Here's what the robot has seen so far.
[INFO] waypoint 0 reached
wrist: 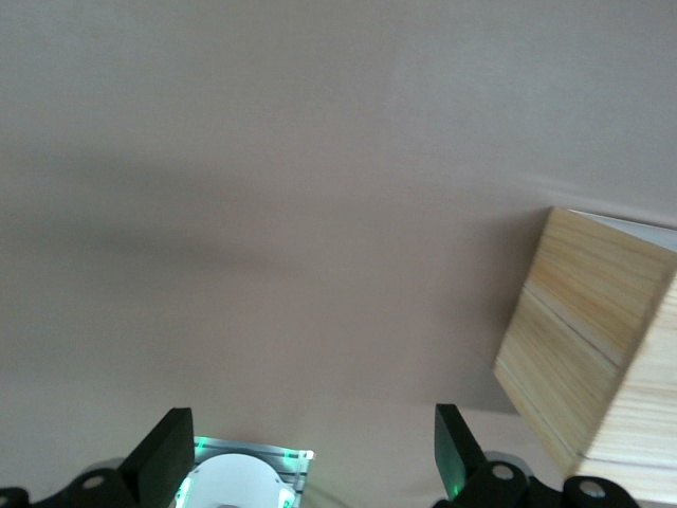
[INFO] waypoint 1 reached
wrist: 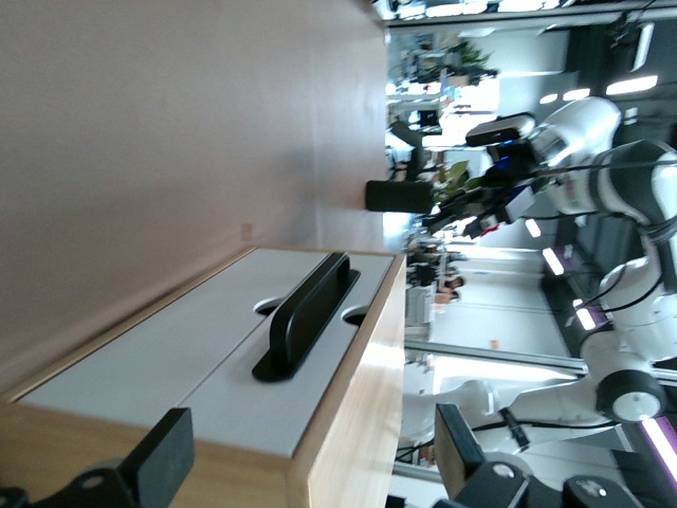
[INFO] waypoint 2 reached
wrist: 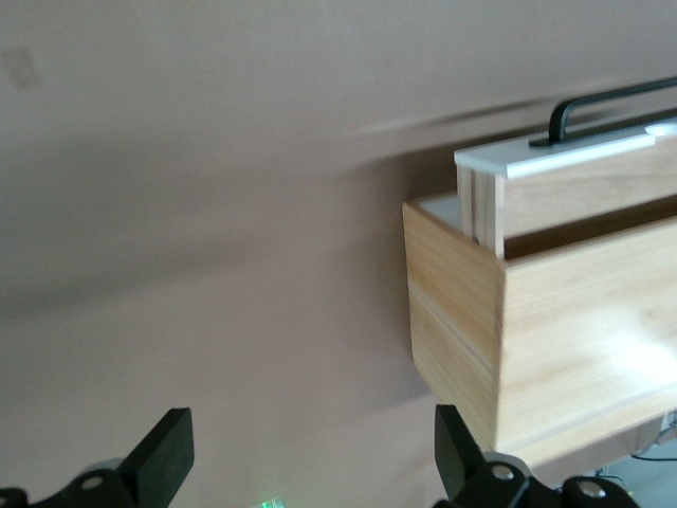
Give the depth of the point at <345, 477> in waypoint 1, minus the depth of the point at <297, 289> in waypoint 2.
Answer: -25.0 centimeters
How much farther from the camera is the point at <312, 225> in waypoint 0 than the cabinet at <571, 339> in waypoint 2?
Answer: 14.4 centimeters
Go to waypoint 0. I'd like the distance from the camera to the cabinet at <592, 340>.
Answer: About 42.0 centimeters
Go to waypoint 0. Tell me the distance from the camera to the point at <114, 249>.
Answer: About 51.9 centimeters
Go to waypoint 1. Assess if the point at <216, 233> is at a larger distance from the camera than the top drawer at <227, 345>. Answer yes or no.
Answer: Yes
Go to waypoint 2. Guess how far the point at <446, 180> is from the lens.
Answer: About 51.0 centimeters
